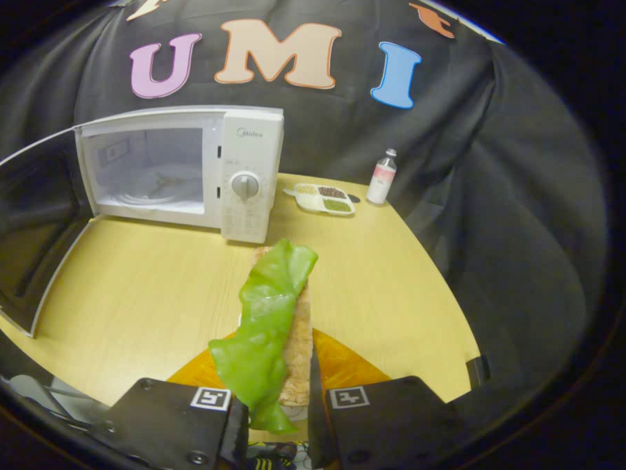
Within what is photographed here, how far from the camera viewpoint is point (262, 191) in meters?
0.327

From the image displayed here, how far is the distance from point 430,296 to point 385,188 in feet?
1.240

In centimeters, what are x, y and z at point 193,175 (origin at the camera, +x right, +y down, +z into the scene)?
(-27.8, -16.4, 45.5)

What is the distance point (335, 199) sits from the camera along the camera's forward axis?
60.9cm

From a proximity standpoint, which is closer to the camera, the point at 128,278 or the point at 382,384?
the point at 382,384

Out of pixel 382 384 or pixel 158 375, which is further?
pixel 158 375

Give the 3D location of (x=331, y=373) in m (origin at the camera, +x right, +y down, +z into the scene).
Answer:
(0.012, 0.072, 0.084)

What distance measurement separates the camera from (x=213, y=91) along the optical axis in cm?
48.5

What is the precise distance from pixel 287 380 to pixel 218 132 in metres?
0.344

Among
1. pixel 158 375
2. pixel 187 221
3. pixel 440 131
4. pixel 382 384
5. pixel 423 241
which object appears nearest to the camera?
pixel 382 384

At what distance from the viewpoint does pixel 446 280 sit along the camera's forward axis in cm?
86.5

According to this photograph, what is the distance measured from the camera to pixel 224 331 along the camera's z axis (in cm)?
24.5

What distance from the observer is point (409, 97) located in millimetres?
538

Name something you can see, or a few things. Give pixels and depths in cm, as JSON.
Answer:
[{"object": "control panel", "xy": [246, 191], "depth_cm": 31.6}, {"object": "table", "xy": [143, 295], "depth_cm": 24.2}, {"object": "microwave", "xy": [177, 170], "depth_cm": 44.5}, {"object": "food", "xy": [275, 324], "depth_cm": 9.1}]

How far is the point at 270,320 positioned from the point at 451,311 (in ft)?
1.440

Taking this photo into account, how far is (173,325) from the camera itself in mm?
226

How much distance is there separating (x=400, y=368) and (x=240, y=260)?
328mm

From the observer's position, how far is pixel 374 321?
1.047 ft
